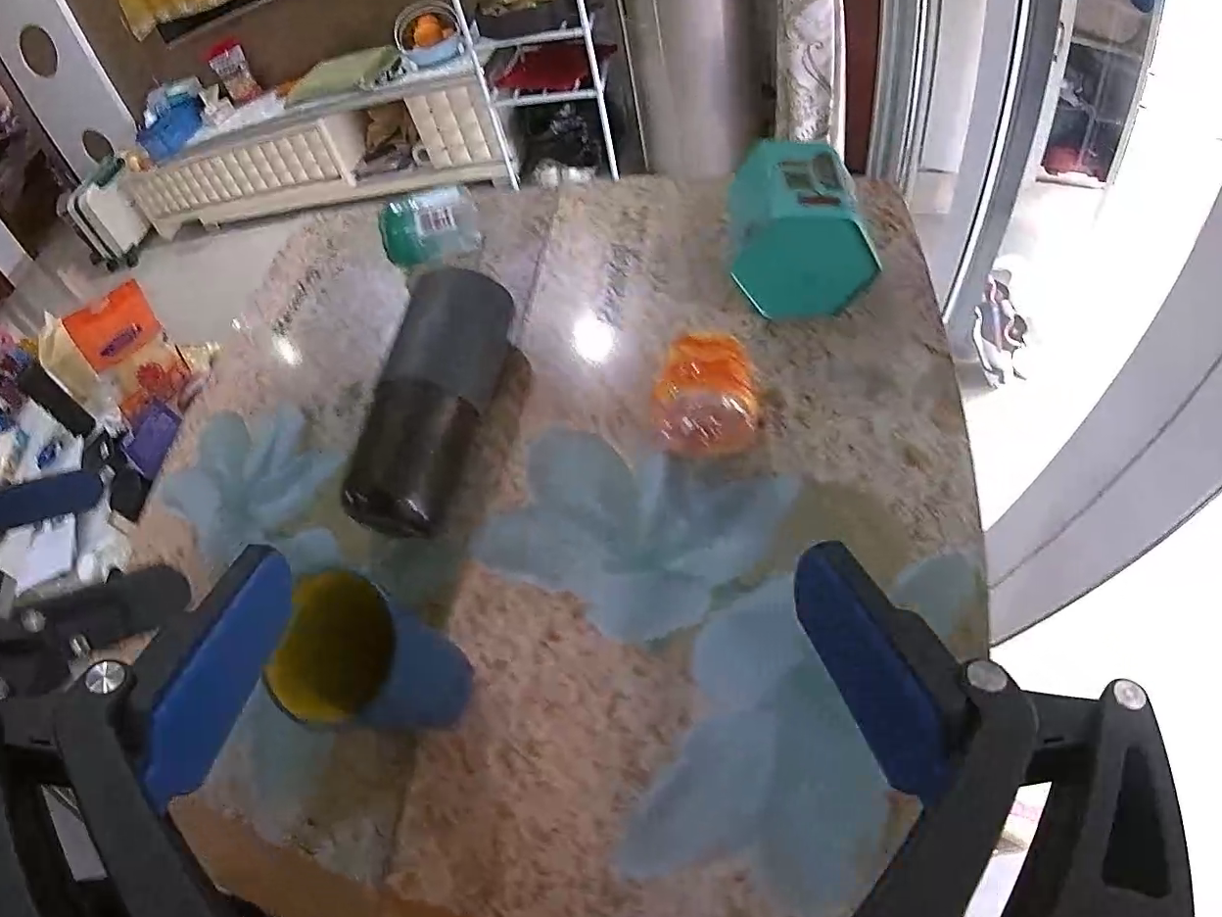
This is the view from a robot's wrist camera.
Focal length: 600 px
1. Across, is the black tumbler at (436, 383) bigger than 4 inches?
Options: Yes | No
No
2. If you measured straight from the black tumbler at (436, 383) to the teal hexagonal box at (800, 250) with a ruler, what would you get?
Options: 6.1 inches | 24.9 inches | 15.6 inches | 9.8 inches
9.8 inches
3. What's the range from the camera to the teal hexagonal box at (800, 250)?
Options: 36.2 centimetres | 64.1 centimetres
36.2 centimetres
